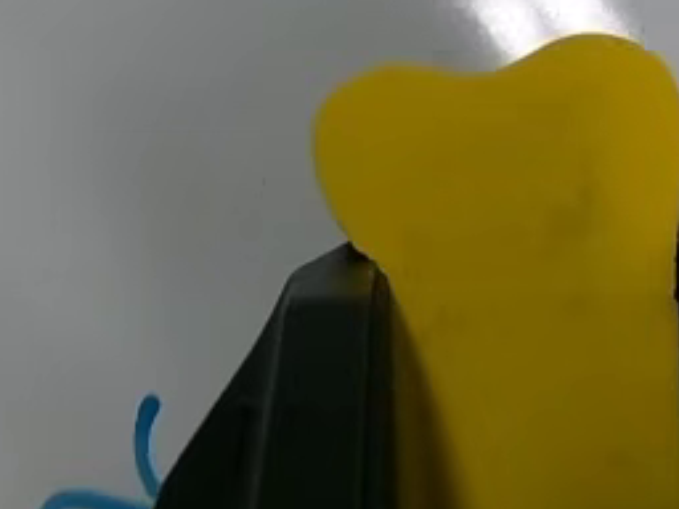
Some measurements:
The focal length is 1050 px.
What's the camera depth reading for pixel 608,96? In cm, please. Just the number.
9.0
I'm trying to figure out if pixel 271,462 or pixel 489,189 is closer to the camera. Which?
pixel 271,462
how far away is pixel 489,189 from pixel 370,165
In cm, please. Just the number.
1.1
camera to pixel 354,282 distance pls
In cm, please. Just the number.
8.8
Estimate the distance from the camera to pixel 370,165. In cm, please. Just the number.
9.2
How much distance separates the camera from pixel 587,420? In cm, please. Just the number.
8.6
How far off is pixel 470,200 from whoever took this picture? In cm, please. Just the number.
9.0
